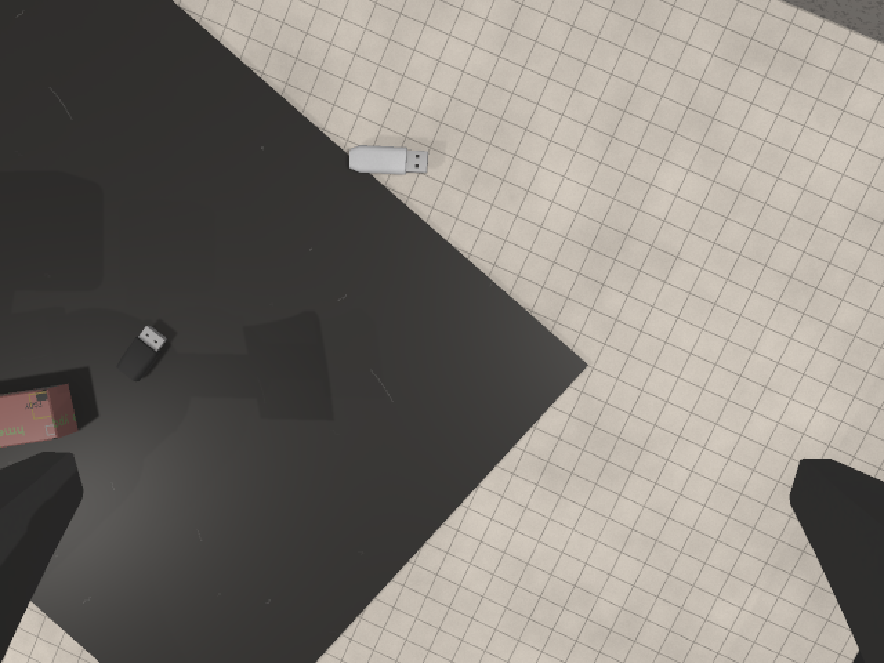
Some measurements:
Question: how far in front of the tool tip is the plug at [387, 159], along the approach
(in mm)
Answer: Roughly 315 millimetres

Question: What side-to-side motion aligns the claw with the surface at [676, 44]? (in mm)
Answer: Right by 130 millimetres

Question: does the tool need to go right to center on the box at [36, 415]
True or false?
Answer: False

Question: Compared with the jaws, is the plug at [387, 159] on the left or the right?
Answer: Left

